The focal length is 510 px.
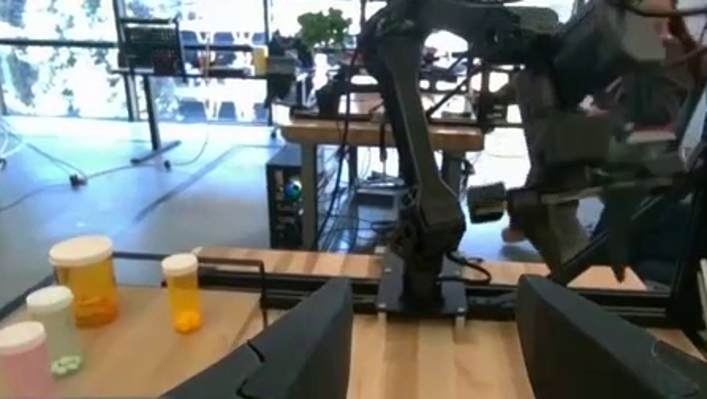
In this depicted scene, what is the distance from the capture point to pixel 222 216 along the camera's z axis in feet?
10.345

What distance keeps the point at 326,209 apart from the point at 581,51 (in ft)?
7.910

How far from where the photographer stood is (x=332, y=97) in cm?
207.0

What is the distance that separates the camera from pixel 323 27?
215.1cm

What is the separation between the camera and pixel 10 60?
4333 mm

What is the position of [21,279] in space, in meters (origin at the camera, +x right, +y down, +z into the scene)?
(-1.537, 0.373, 2.453)

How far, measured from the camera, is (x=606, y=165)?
41.3 centimetres

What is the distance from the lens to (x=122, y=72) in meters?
4.016

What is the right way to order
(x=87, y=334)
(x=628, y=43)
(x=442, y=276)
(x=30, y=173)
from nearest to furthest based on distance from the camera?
(x=628, y=43) → (x=87, y=334) → (x=442, y=276) → (x=30, y=173)

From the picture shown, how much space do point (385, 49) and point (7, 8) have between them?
467.8cm

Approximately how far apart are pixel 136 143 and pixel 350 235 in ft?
8.150

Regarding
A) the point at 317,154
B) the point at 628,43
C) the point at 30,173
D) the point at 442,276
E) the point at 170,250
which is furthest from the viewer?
the point at 30,173

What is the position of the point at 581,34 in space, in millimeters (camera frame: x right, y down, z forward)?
(193, -140, 423)

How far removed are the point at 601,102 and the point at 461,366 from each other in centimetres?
35.5

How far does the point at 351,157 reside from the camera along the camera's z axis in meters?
3.043

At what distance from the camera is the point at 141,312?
45.9 cm

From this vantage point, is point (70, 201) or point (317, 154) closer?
point (317, 154)

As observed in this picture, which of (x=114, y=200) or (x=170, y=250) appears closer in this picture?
(x=170, y=250)

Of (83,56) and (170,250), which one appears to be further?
(83,56)

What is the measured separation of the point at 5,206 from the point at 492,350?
11.694ft

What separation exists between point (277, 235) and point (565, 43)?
7.986 feet

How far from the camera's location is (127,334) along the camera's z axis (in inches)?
16.84

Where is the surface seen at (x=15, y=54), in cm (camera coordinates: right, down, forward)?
(-273.2, -116.9, 432.1)
